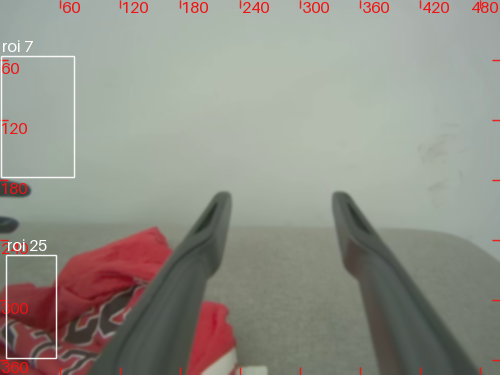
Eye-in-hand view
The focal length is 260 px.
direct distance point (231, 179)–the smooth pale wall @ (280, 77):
25.8 cm
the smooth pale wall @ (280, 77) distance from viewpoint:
53.3 cm
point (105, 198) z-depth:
70.2 cm
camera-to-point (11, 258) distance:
40.1 cm
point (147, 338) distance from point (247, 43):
56.7 cm
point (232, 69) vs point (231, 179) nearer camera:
point (232, 69)
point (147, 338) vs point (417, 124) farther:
point (417, 124)
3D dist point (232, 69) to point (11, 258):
50.0 cm
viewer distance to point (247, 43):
52.0 cm
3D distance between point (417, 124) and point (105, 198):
78.6 cm
